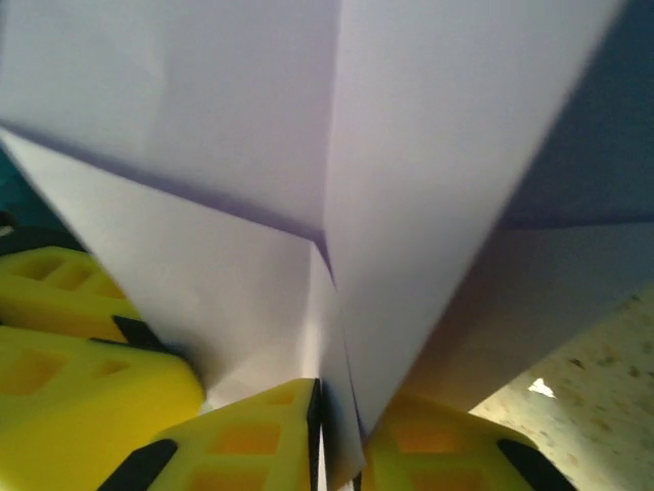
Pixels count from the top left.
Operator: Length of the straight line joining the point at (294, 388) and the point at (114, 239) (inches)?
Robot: Close to 2.4 inches.
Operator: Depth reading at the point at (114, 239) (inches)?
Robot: 4.0 inches from the camera.
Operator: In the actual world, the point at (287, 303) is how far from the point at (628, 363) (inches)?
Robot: It's about 2.6 inches.
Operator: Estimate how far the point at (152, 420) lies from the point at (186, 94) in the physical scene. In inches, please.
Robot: Estimated: 2.8 inches.
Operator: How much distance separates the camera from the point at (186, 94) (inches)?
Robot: Its depth is about 3.4 inches.
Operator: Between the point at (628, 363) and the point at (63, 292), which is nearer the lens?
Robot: The point at (628, 363), it seems.
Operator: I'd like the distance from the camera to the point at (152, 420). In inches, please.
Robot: Maybe 3.3 inches.
